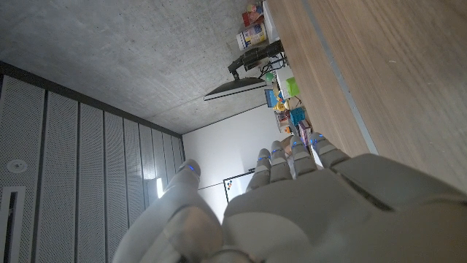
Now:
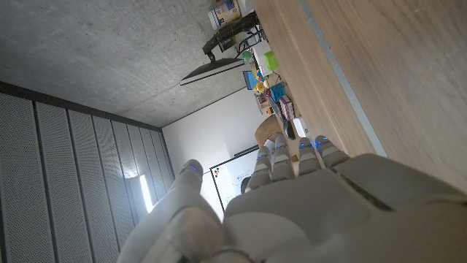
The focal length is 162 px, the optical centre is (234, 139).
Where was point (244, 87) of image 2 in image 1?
[264, 104]
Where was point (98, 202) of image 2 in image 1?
[118, 199]
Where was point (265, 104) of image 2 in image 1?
[284, 123]
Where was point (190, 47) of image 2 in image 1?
[216, 64]
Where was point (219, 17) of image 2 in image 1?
[246, 40]
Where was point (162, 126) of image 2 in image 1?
[182, 133]
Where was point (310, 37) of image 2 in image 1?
[331, 77]
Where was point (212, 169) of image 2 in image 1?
[225, 181]
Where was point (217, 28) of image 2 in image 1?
[244, 50]
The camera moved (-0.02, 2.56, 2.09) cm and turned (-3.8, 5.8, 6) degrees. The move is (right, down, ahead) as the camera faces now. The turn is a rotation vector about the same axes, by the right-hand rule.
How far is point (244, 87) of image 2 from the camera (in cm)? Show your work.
Same point in image 1: (264, 104)
Lens distortion: small
Corrected for the turn = (264, 104) rotated by (3.8, -5.8, -6) degrees = (243, 91)
Disparity in y = 91 - 87 = 4 px, too small to triangulate
Depth ≈ 232.9 cm
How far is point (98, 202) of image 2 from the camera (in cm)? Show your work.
Same point in image 1: (118, 199)
Lens distortion: small, but non-square pixels can throw off triangulation
Depth ≈ 132.1 cm
